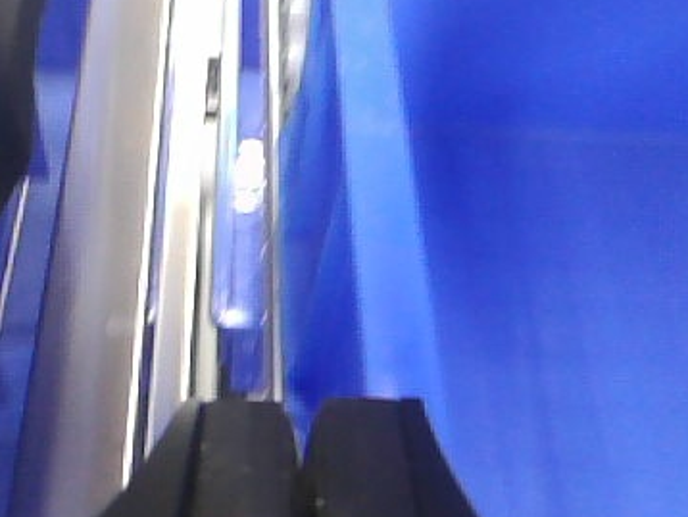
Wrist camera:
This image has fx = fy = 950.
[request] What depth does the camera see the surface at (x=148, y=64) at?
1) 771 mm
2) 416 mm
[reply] 2
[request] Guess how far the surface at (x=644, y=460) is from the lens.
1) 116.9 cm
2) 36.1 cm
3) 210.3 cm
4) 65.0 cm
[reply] 2
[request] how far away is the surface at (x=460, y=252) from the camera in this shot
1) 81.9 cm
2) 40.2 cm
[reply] 2
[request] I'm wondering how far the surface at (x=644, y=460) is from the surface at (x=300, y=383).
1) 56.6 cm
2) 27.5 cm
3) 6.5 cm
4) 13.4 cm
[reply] 4
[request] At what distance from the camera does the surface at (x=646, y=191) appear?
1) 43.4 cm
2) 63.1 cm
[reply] 1
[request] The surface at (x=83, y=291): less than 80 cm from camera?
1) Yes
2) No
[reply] 1
